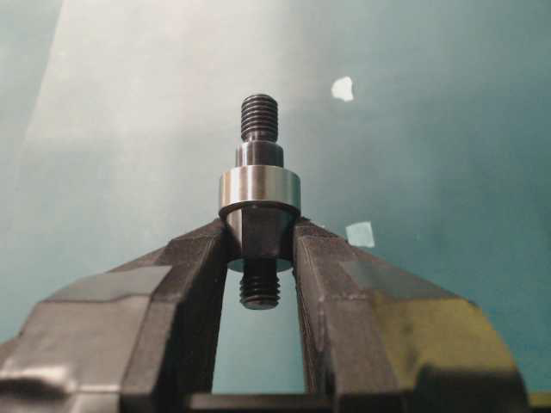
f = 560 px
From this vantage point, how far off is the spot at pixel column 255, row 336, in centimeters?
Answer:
22.7 cm.
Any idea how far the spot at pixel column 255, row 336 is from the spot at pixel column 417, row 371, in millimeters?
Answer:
164 mm.
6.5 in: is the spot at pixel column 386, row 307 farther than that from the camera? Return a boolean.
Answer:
False
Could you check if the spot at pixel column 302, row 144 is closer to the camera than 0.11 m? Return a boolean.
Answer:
False
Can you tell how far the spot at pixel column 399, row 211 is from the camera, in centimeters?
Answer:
23.7 cm.
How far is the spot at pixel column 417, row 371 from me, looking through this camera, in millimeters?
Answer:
68 mm.
